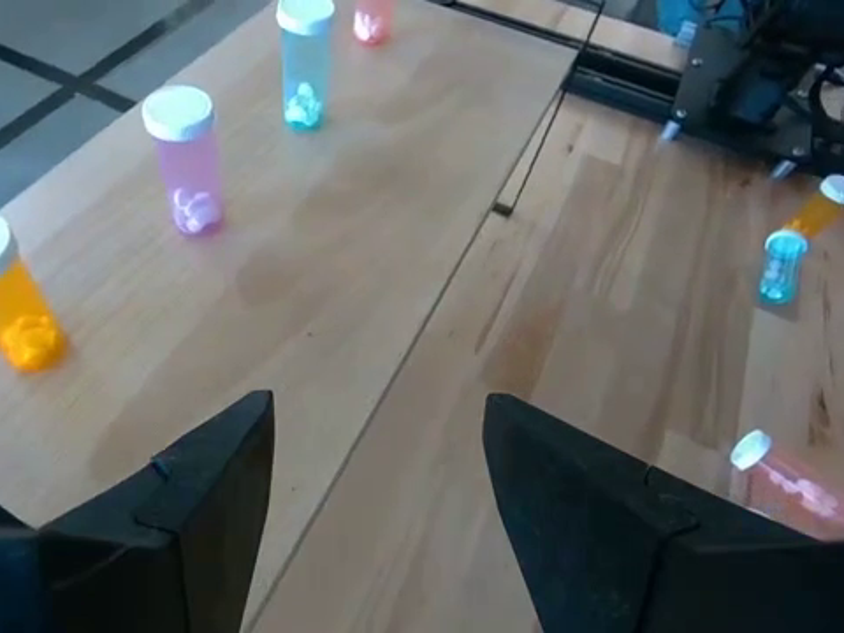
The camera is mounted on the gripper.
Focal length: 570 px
<question>Fingers open to 1 cm. Is the pink bottle at pixel <180, 104> narrow enough for them?
[A] No
[B] Yes</question>
<answer>A</answer>
<question>To get the pink bottle at pixel <180, 104> to the horizontal middle of the wrist-camera image, which way does it need to be moved sideways?
[A] right
[B] left</question>
<answer>A</answer>
